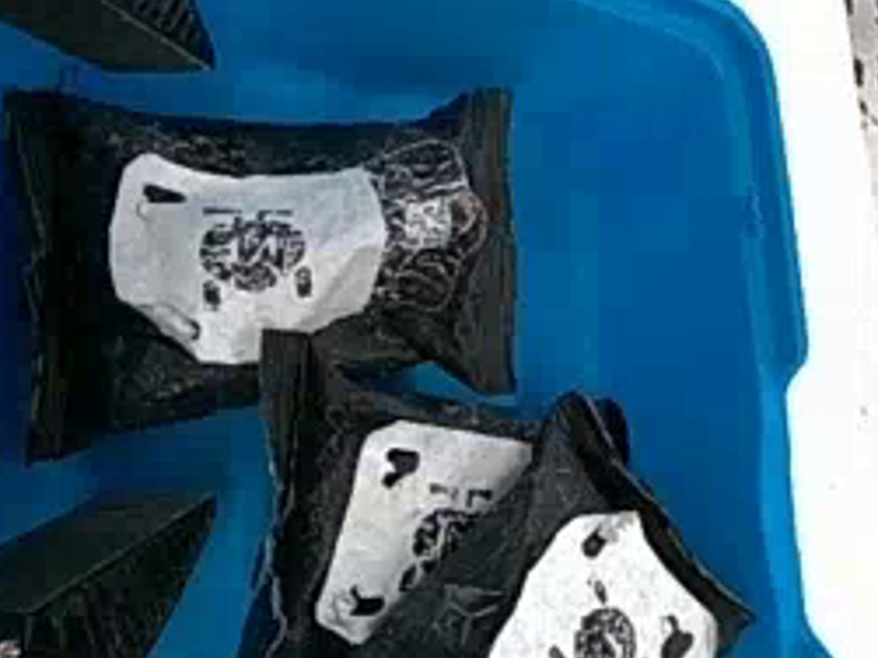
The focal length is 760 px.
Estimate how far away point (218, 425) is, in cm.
20.9
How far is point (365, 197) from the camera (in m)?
0.200
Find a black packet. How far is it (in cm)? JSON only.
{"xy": [120, 376], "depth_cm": 17.8}
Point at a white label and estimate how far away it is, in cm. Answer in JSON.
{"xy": [435, 474], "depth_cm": 19.0}
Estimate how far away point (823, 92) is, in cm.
40.0
